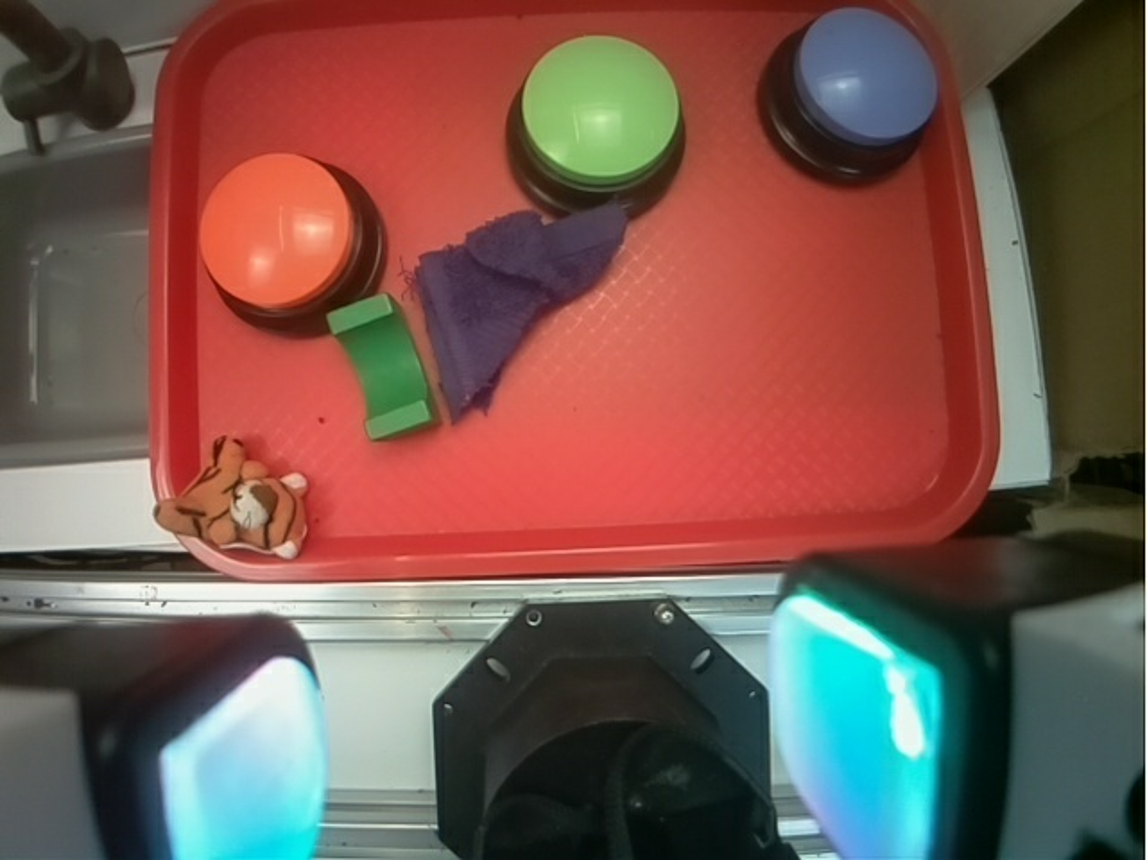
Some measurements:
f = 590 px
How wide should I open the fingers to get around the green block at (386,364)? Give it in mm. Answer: About 30 millimetres.
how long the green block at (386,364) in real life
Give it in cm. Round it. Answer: Looks like 6 centimetres.
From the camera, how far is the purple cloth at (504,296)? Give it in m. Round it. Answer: Depth: 0.27 metres.
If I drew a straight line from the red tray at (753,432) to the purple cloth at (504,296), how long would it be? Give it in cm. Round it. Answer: I'd say 14 centimetres.
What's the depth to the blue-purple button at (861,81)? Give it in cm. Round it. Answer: I'd say 27 centimetres.
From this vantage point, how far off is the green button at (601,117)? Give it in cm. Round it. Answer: The camera is 26 centimetres from the green button at (601,117).
